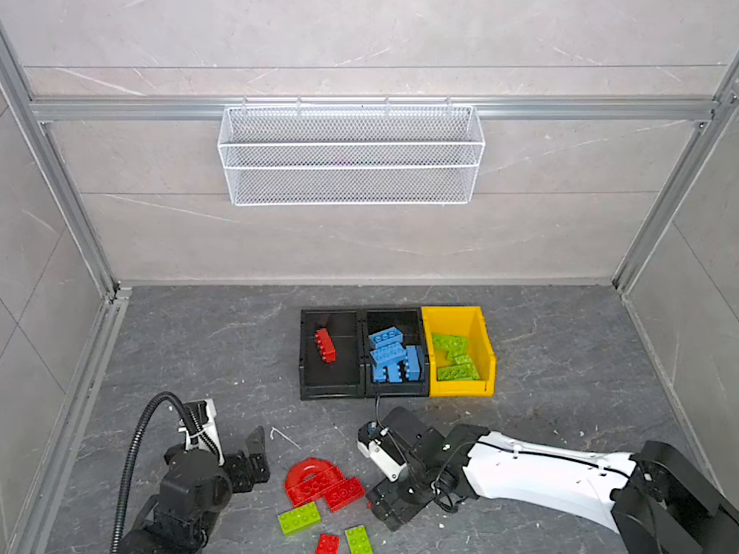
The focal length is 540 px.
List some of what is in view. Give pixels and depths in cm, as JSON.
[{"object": "green lego", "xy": [452, 346], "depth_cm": 109.4}, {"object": "yellow plastic bin", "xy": [460, 349], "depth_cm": 110.6}, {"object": "green lego", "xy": [460, 368], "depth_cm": 105.5}, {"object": "green lego", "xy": [301, 518], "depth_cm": 87.4}, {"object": "white wire mesh basket", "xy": [260, 164], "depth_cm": 95.6}]
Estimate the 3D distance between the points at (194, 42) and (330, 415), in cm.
67.5
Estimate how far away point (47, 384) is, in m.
1.032
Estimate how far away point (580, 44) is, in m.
0.875
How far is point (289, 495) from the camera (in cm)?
89.8
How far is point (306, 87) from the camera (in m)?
0.922
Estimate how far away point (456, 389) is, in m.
1.011
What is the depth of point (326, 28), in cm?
84.8
